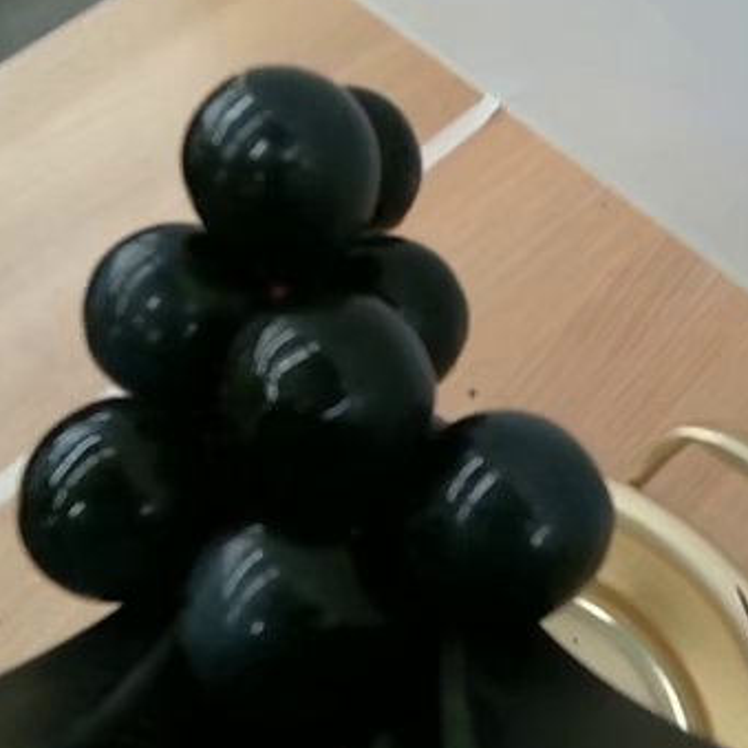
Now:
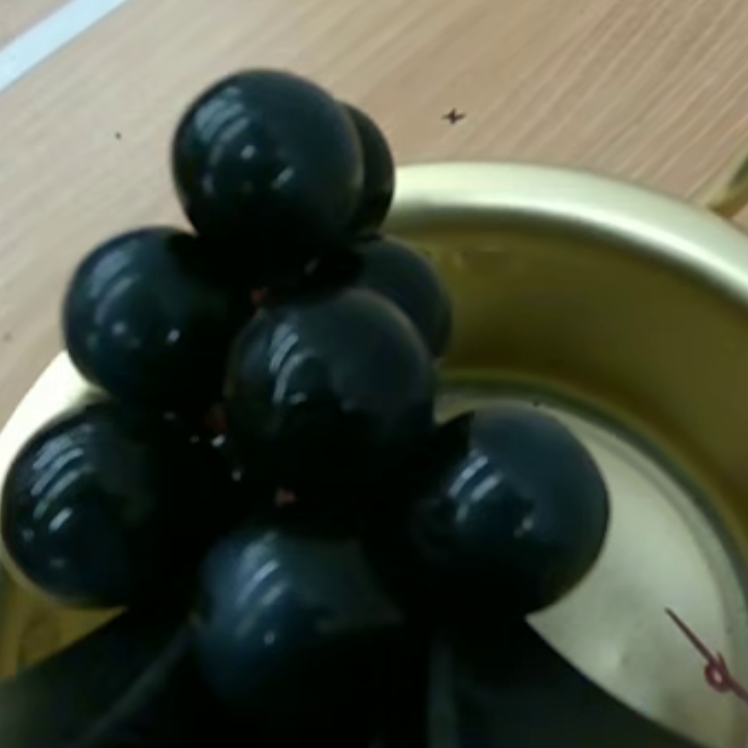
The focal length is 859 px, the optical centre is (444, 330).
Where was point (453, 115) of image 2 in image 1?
[472, 391]
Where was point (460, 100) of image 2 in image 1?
[476, 380]
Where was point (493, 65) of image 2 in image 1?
[497, 355]
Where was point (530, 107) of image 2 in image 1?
[523, 384]
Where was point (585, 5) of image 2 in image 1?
[556, 313]
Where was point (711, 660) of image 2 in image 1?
out of view
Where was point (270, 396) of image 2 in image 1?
on the gripper
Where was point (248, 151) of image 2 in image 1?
on the gripper
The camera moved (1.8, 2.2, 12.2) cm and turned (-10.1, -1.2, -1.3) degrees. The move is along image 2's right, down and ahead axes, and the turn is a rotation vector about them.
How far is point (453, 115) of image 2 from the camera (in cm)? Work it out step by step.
In image 1: (472, 391)
Lens distortion: small
Corrected for the turn = (472, 391) rotated by (10.1, 1.2, 1.3) degrees = (491, 240)
Parallax in y = 240 − 115 = 125 px
Pixels from centre = 240 − 330 = -90 px
Depth = (focal length × move down − pixels from centre × move ahead) / parallax = (859 × 2.2 − (-90) × 12.2) / 125 = (1889.8 − (-1098)) / 125 = 2987.8 / 125 = 23.9 cm
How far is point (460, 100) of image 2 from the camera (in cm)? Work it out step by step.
In image 1: (476, 380)
Lens distortion: small
Corrected for the turn = (476, 380) rotated by (10.1, 1.2, 1.3) degrees = (495, 229)
Parallax in y = 229 − 100 = 129 px
Pixels from centre = 229 − 330 = -101 px
Depth = (focal length × move down − pixels from centre × move ahead) / parallax = (859 × 2.2 − (-101) × 12.2) / 129 = (1889.8 − (-1232.2)) / 129 = 3122 / 129 = 24.2 cm
